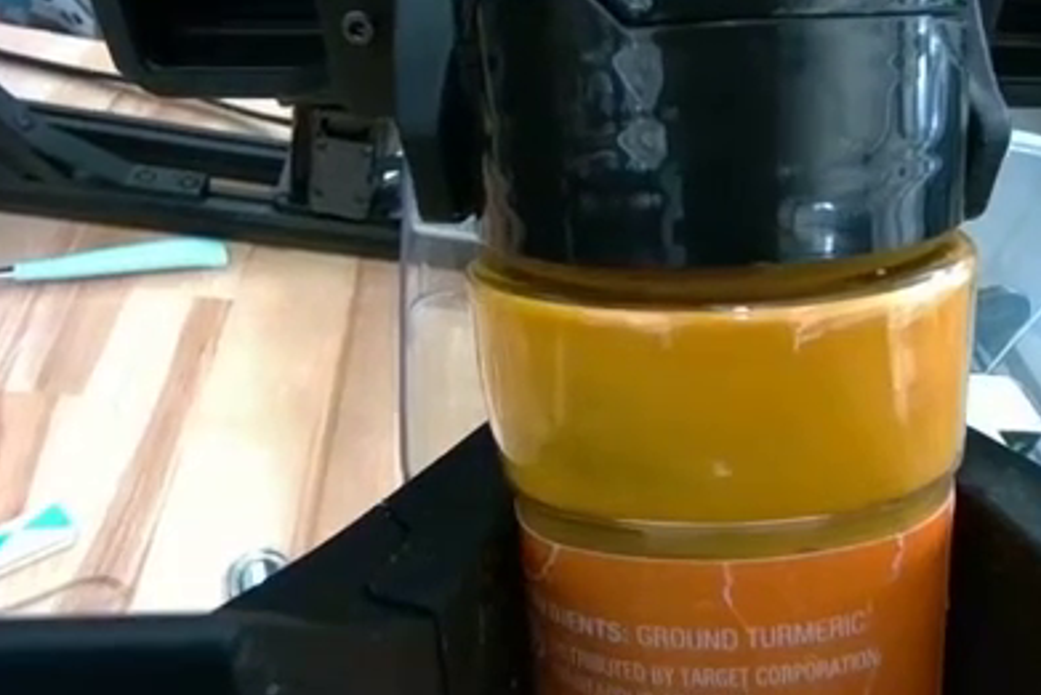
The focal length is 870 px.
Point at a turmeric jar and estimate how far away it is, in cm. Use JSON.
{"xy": [720, 272], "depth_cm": 6.3}
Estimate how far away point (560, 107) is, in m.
0.062
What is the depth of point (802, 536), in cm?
6.6
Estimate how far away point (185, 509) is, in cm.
32.6
